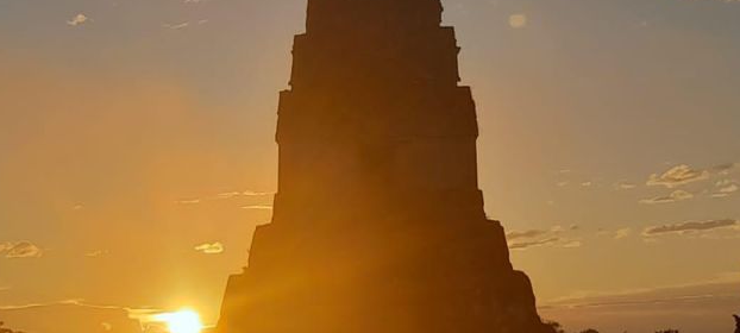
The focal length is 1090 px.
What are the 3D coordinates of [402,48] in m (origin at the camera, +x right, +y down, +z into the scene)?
(0.80, -2.91, 26.76)

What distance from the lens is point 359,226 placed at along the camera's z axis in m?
25.8

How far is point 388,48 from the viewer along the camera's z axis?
26.6 meters

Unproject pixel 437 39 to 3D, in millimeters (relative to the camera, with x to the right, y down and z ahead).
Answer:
(1680, -3167, 27236)

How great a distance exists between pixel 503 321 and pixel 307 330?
442 cm

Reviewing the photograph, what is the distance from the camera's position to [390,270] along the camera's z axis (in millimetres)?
24983

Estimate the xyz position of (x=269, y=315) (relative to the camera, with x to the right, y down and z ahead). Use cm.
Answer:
(-234, 348, 2522)

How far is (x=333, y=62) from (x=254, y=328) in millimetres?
6745

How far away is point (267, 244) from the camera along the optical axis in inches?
1044

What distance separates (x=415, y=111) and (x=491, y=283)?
15.7 ft

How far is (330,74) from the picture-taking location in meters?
26.7

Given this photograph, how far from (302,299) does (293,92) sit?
17.6 ft

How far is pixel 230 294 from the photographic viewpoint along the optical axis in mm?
26310

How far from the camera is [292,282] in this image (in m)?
25.6

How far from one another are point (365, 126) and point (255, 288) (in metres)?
4.72

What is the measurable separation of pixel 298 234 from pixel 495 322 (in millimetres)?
5426

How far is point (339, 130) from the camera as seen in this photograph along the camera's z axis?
26449 millimetres

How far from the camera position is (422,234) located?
25267mm
